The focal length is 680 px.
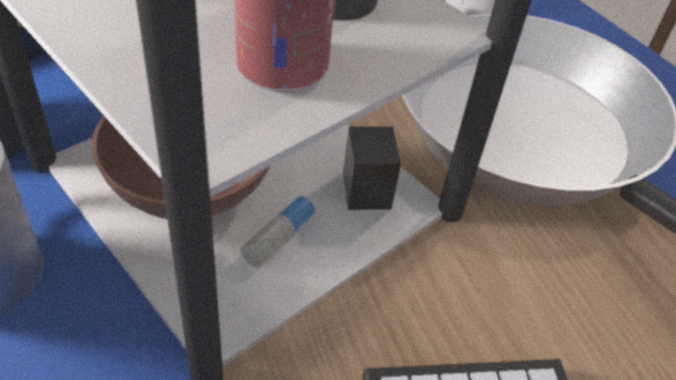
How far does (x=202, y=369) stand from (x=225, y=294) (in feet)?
0.24

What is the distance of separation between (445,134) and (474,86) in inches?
6.23

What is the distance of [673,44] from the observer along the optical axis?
1947mm

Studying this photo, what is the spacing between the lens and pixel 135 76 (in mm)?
375

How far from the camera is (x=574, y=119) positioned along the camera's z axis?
64.1 cm

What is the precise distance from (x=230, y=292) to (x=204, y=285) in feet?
0.42

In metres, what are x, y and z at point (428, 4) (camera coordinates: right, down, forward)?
(0.060, -0.122, 0.449)

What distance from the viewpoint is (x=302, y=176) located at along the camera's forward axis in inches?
22.06

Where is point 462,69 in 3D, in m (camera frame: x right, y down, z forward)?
(0.124, -0.121, 0.681)

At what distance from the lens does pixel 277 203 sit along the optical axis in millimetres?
537

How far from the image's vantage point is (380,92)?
1.254 feet

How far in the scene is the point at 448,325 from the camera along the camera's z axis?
0.48 m

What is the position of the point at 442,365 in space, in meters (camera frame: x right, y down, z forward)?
(0.066, 0.112, 0.446)

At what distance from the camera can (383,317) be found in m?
0.48

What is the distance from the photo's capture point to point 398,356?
18.20 inches
